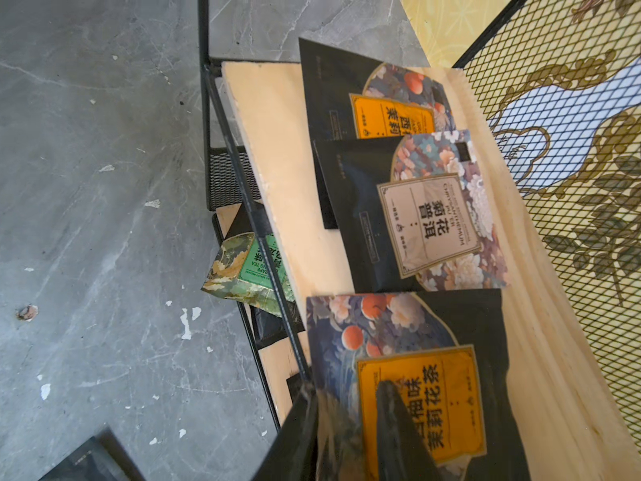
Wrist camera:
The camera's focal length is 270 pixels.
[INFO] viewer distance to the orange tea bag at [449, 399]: 0.09 m.
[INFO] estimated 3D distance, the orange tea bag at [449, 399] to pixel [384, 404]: 0.03 m.
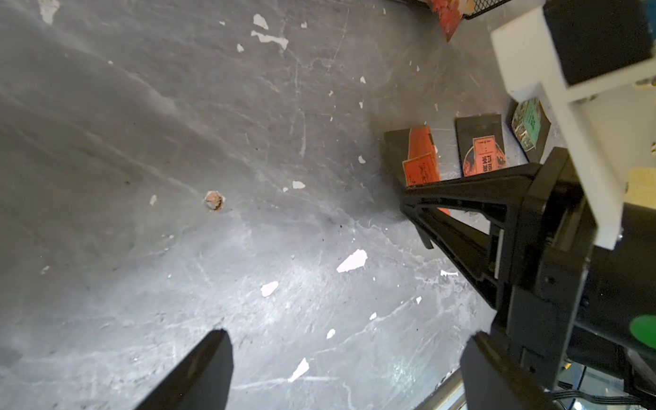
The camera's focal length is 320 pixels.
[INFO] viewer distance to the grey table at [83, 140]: 0.14 m.
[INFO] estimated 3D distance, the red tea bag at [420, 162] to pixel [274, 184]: 0.12 m.
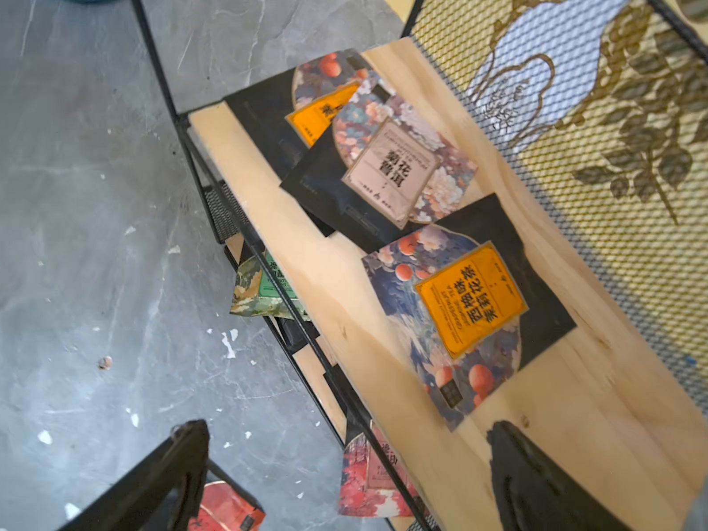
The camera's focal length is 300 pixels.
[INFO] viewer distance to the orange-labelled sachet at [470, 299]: 0.15 m.
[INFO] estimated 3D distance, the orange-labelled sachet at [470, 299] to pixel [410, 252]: 0.04 m.
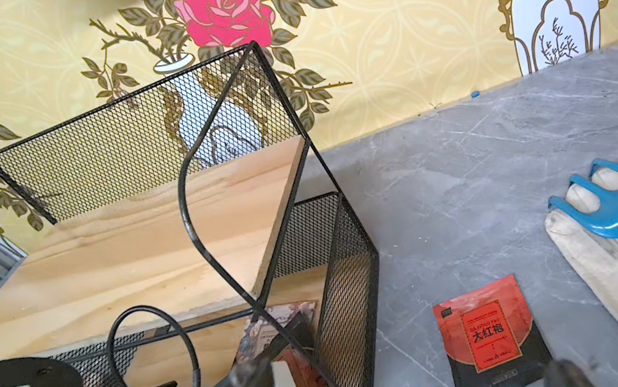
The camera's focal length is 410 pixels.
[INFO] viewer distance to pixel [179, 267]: 0.32 m.
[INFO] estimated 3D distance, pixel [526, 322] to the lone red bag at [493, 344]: 0.03 m.
